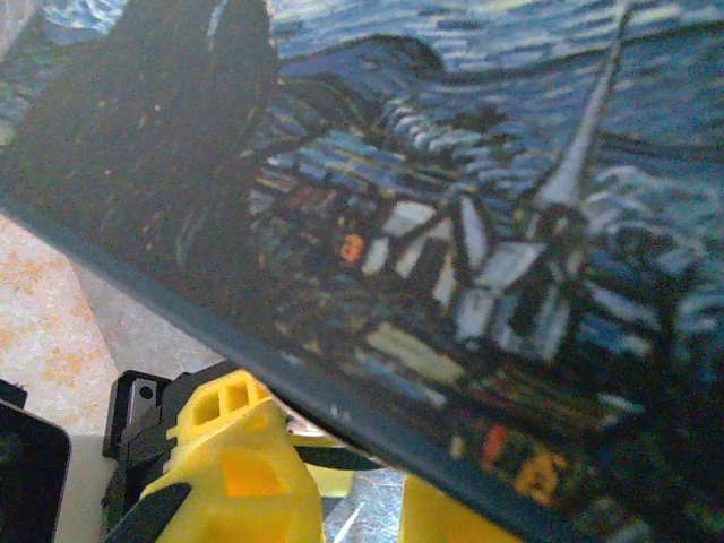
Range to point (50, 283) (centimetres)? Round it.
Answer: around 61 cm
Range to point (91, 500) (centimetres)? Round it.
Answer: around 15 cm
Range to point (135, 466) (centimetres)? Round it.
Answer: around 15 cm
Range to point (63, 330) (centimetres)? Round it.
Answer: around 62 cm
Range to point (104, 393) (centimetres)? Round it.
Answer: around 65 cm
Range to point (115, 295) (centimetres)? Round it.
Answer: around 48 cm
